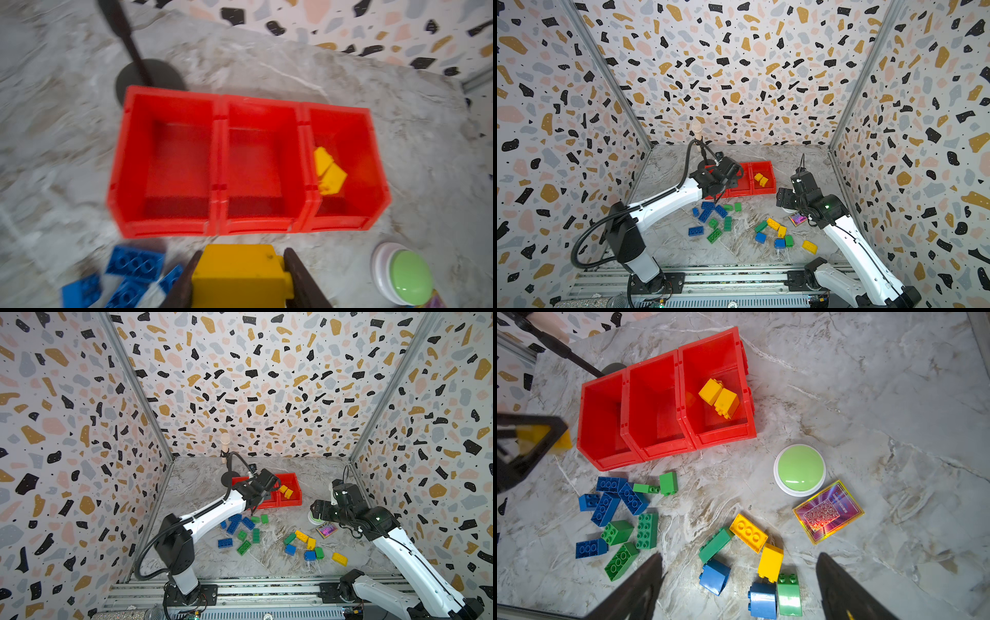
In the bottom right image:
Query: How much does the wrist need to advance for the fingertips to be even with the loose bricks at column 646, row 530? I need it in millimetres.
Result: 195
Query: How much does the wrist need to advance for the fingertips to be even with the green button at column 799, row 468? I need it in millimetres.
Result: 185
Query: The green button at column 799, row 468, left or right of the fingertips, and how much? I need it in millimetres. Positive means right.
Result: 99
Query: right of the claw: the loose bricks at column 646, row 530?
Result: no
